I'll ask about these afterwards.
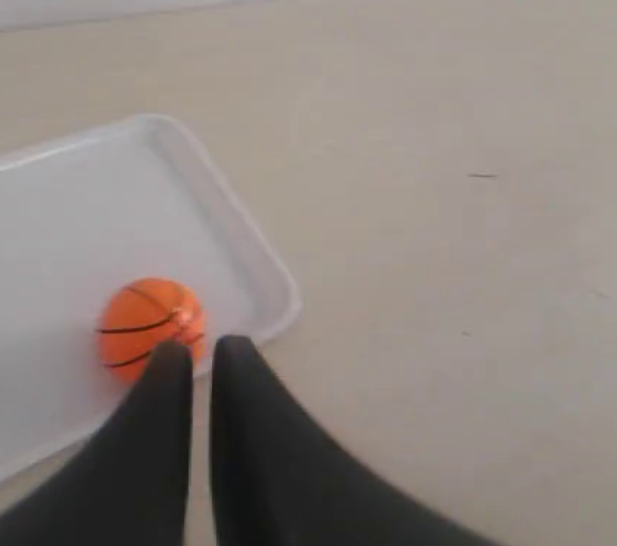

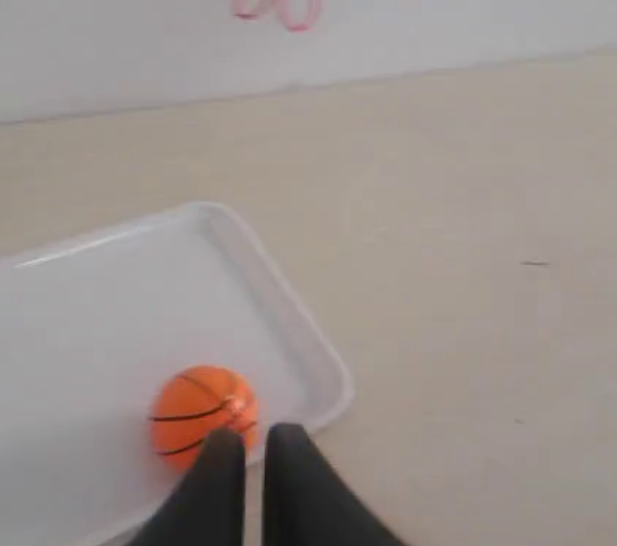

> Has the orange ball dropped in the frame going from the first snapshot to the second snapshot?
yes
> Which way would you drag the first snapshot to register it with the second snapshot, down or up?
down
